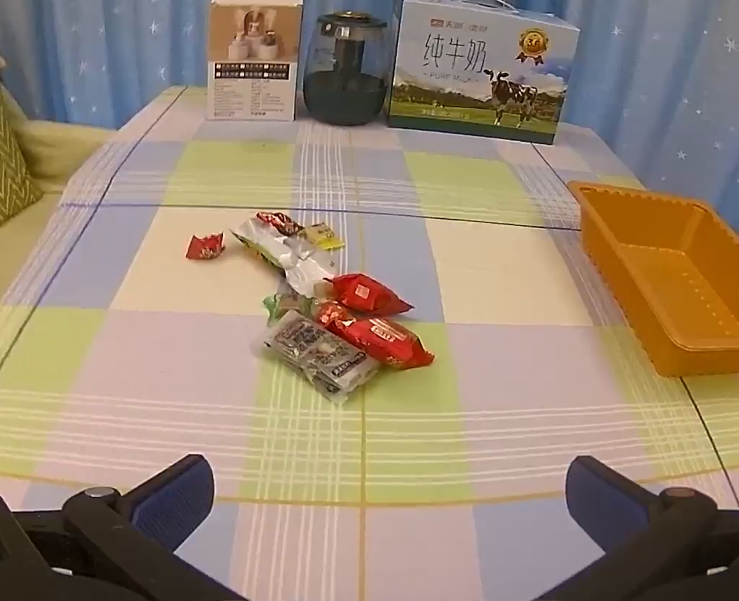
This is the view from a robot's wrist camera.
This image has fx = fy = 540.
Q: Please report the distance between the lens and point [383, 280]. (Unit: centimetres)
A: Point [383, 280] appears at a camera distance of 49.7 cm.
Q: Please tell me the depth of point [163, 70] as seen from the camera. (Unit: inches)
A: Point [163, 70] sits 43.8 in from the camera.
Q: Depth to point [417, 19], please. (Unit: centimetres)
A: From the lens, point [417, 19] is about 69.2 cm away.
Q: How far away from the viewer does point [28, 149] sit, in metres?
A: Measured from the camera, point [28, 149] is 1.152 m away.
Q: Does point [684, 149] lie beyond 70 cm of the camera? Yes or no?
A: yes
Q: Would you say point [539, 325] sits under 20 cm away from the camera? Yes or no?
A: no
